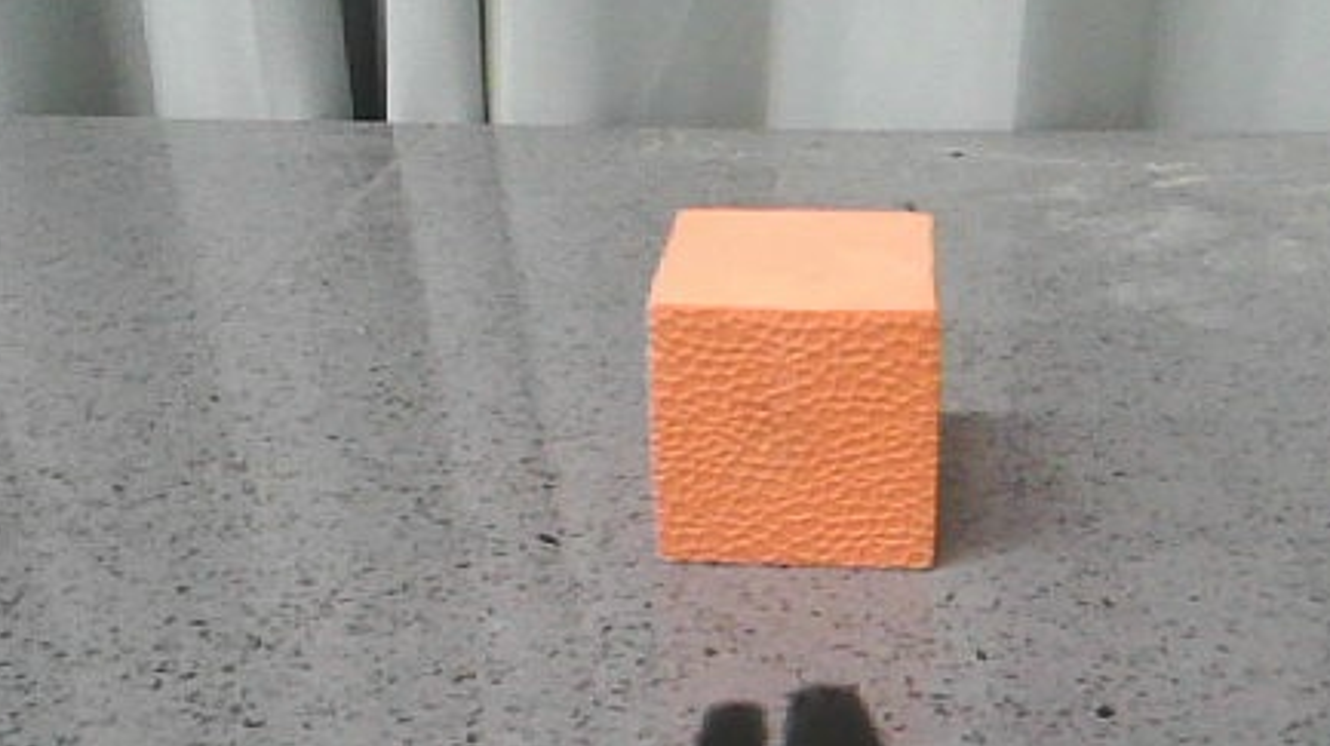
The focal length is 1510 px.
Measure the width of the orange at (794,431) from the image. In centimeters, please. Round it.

Around 6 cm, I'd say.

